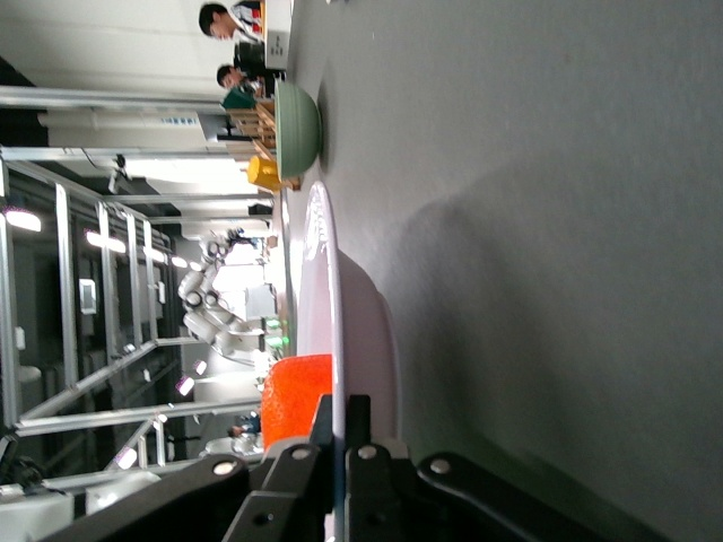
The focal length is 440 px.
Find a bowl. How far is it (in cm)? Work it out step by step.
Pixel: (297, 112)
Opposite edges: (297, 85), (299, 176)
Size in the image = sqrt((299 - 297)^2 + (176 - 85)^2) = 91 px
Actual size ≈ 11.5 cm
Depth = focal length * actual size / size in the image = 440 * 11.5 / 91 = 55.6 cm
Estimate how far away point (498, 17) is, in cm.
14.8
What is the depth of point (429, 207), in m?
0.22
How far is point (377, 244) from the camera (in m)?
0.32
